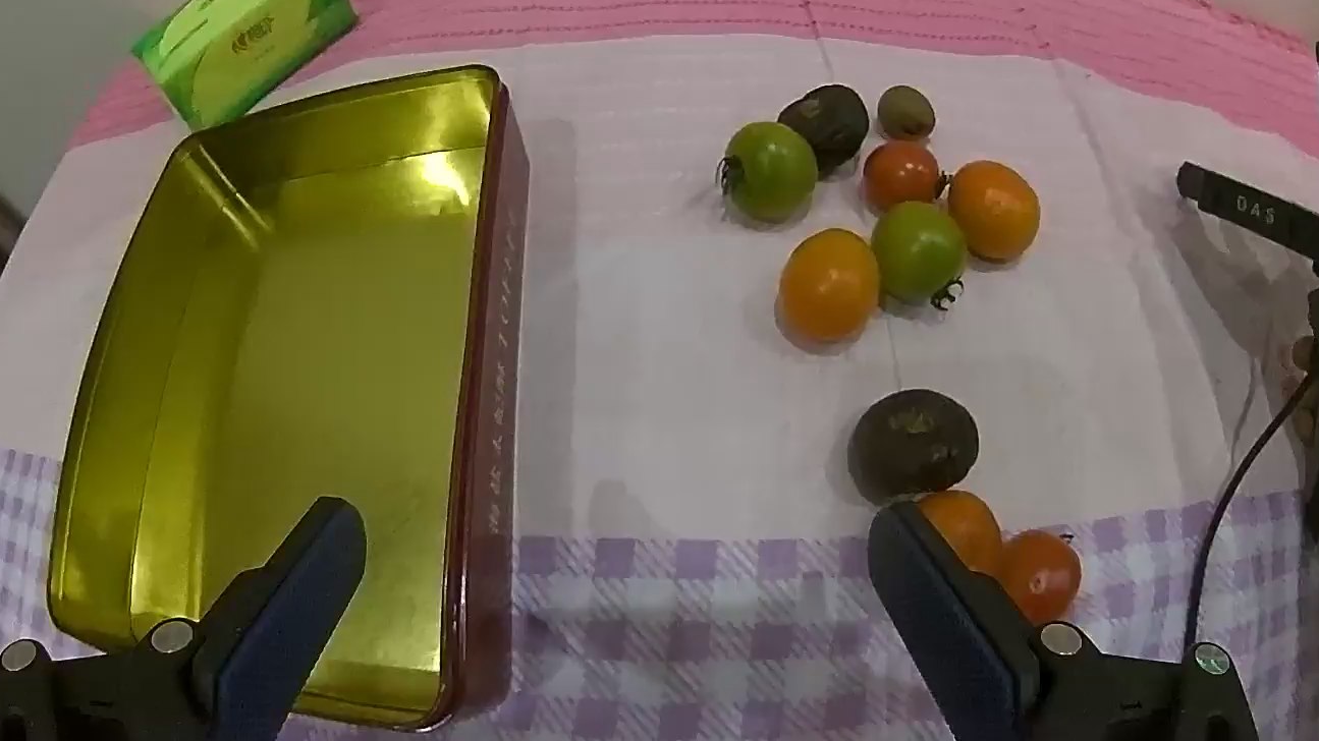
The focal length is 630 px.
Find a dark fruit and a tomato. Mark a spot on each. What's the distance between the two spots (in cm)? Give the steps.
Dark fruit: at (914, 440), depth ≈ 16.7 cm
Tomato: at (828, 279), depth ≈ 19.3 cm
Gap across the image ≈ 5.2 cm
Depth gap = 19.3 - 16.7 = 2.6 cm
Distance = √(gap across the image² + depth gap²) = √(5.2² + 2.6²) = 5.8 cm
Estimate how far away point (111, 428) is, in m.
0.198
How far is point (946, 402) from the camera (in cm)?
17.4
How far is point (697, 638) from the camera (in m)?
0.170
